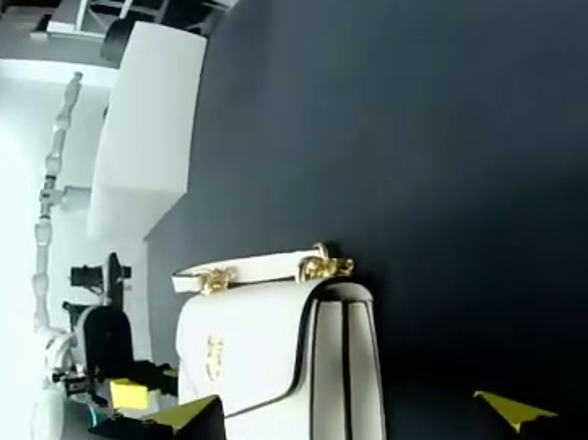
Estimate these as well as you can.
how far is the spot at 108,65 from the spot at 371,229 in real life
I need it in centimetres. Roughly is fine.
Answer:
About 348 centimetres.
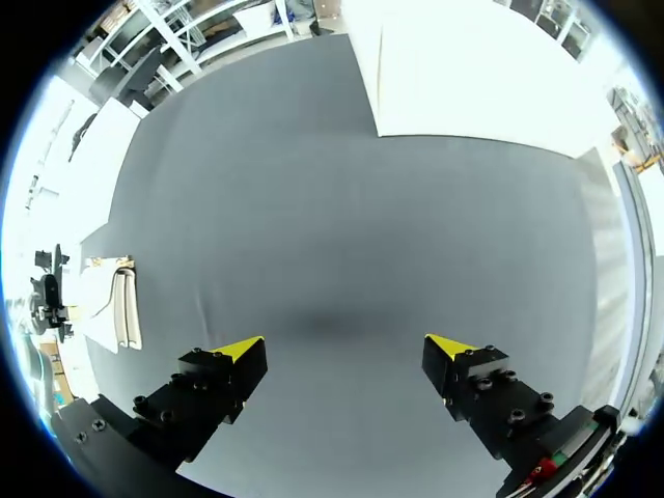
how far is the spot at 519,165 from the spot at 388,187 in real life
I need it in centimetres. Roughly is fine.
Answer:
About 19 centimetres.
